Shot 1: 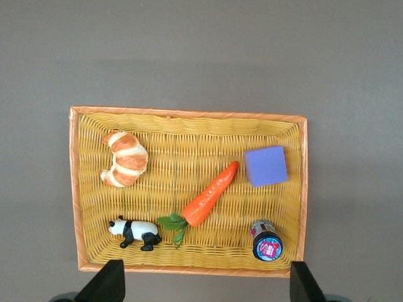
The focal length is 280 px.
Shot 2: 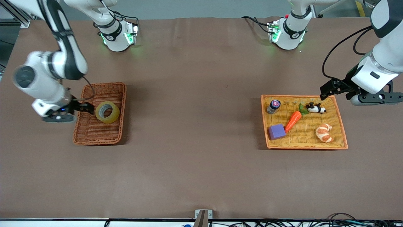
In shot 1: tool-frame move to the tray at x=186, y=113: left 5 cm, up 13 cm, forward 31 cm
